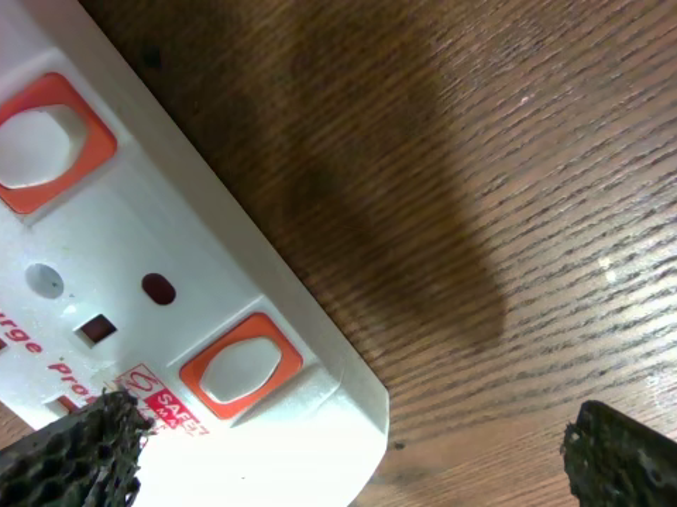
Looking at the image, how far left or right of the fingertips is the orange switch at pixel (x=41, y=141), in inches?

2.0 in left

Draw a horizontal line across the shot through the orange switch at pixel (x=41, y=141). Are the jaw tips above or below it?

below

